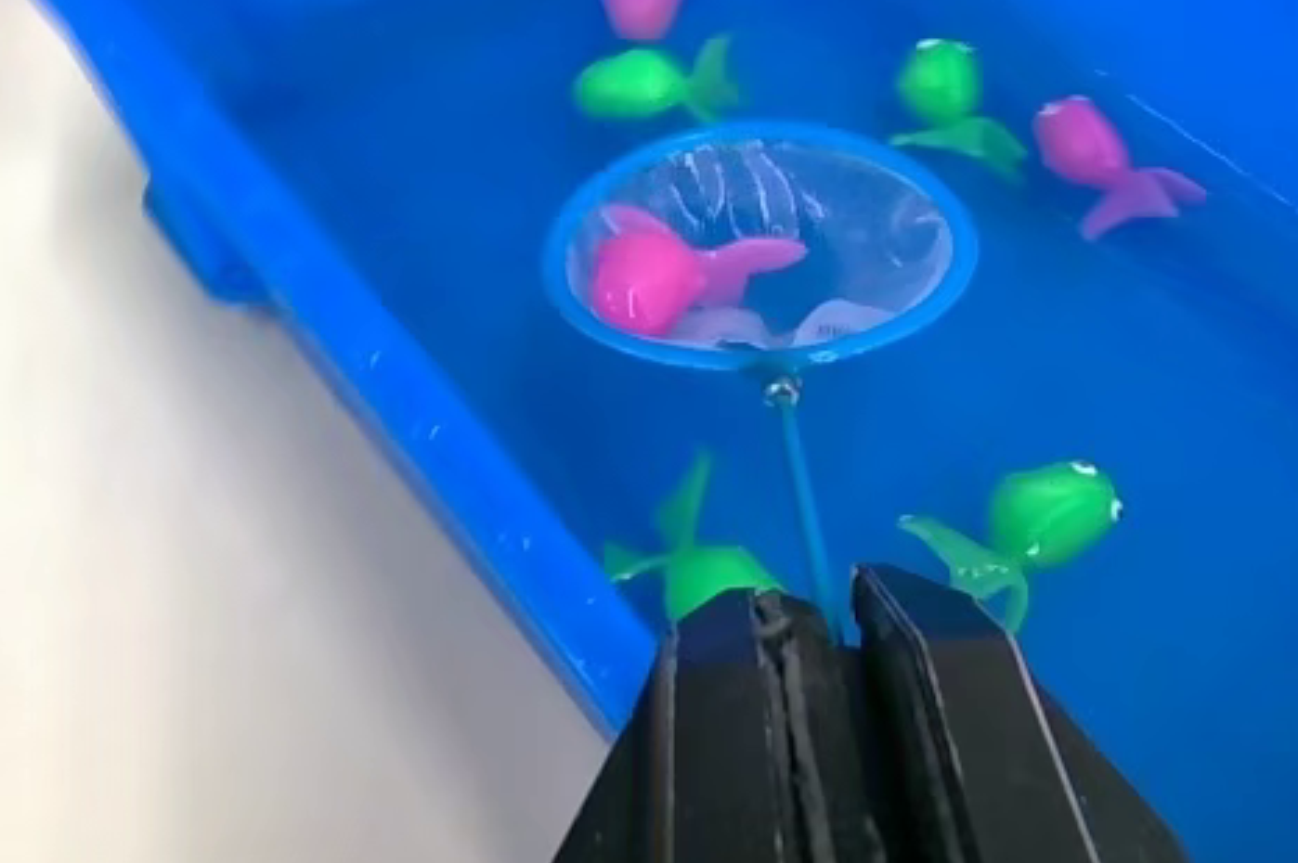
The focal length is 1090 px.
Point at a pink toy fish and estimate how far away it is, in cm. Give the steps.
Position in the image: (1082, 143)
Edges: (1035, 127), (1149, 216)
Apparent size = √((1149 - 1035)² + (216 - 127)²) = 145 px
True size ≈ 3.1 cm
Distance from the camera = focal length · true size / apparent size = 1090 · 3.1 / 145 = 23.3 cm
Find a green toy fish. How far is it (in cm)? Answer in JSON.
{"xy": [1057, 510], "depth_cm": 19.1}
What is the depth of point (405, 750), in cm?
19.7
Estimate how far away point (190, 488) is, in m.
0.225
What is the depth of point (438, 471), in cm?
13.5
